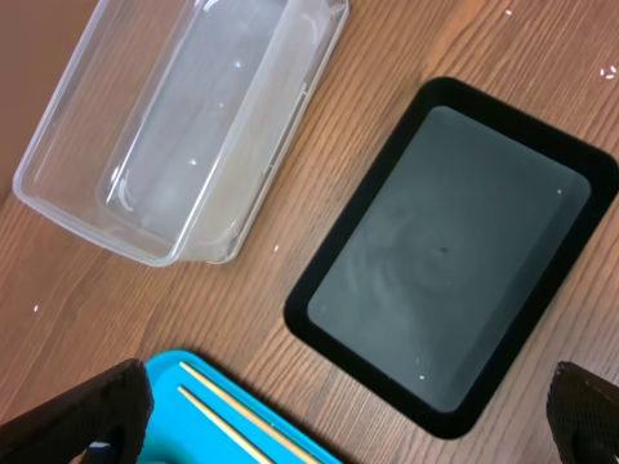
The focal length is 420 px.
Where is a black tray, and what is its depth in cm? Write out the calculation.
Location: (430, 300)
Edge pixels: (365, 384), (534, 119)
Span in pixels = √((534 - 365)² + (384 - 119)²) = 314 px
Physical span ≈ 27.9 cm
Distance from the camera = focal length · physical span / span in pixels = 420 · 27.9 / 314 = 37.3 cm
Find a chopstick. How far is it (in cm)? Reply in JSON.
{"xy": [249, 414], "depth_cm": 39.7}
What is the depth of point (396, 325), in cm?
38.9
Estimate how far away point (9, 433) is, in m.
0.061
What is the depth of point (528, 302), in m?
0.367
